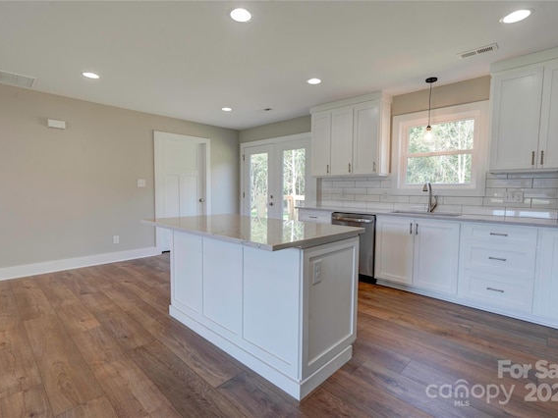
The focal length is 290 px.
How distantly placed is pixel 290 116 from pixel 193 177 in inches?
85.7

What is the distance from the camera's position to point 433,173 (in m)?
3.51

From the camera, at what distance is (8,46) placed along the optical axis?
8.39 ft

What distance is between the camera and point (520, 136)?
2652mm

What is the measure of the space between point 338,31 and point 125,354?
2897 millimetres

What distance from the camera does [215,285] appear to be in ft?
7.18

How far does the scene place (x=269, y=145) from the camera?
551 centimetres

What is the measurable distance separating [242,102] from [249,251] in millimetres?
2899

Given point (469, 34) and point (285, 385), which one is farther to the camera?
point (469, 34)

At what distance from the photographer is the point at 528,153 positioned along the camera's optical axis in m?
2.62

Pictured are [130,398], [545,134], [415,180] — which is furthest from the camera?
[415,180]

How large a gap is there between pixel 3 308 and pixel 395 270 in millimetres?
4051

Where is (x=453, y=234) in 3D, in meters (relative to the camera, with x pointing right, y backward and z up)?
(1.78, -2.88, -0.25)

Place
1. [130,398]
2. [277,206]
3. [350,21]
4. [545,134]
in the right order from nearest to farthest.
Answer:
[130,398] < [350,21] < [545,134] < [277,206]

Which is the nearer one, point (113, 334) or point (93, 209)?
point (113, 334)

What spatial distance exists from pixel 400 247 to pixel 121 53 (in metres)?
3.44

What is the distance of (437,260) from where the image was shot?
2.99 m

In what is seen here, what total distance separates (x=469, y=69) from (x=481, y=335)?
8.42 feet

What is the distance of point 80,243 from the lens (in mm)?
4196

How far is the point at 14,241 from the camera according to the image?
3.70 metres

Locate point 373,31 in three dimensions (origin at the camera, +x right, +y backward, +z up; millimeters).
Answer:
(742, -2218, 1384)

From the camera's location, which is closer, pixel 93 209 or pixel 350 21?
pixel 350 21

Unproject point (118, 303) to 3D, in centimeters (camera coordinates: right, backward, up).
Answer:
(-164, -296, -97)
